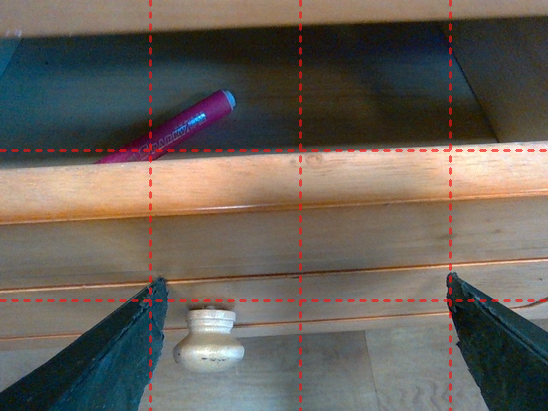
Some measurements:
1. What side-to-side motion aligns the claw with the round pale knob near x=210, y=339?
2.8cm to the left
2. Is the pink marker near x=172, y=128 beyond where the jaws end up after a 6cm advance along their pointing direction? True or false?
true
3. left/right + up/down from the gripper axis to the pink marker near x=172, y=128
7.0cm to the left / 1.0cm up
